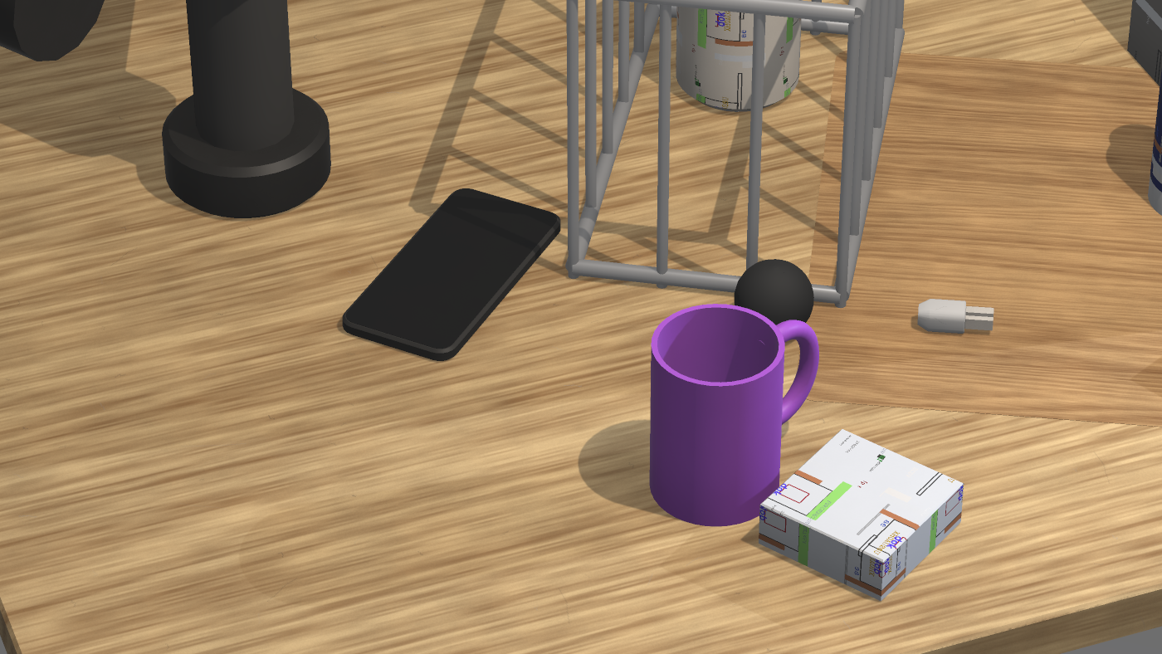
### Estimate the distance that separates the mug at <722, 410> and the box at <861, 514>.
0.09 m or so.

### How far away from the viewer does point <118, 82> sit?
I'd say 2.21 m.

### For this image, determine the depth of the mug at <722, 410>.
I'd estimate 1.84 m.

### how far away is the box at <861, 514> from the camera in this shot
Somewhere near 1.85 m.

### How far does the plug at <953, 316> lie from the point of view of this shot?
Approximately 2.00 m.

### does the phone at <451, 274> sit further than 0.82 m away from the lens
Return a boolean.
true

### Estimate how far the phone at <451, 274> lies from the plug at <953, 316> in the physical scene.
Roughly 0.27 m.

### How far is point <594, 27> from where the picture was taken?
The camera is 2.01 m from point <594, 27>.

